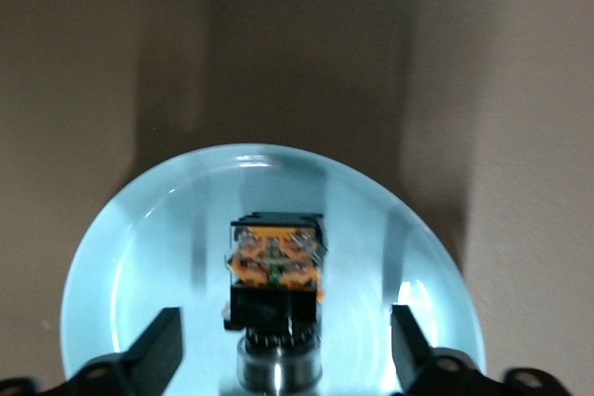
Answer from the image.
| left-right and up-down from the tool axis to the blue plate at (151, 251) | left by 66 mm and up by 23 mm |
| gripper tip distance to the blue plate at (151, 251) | 73 mm |
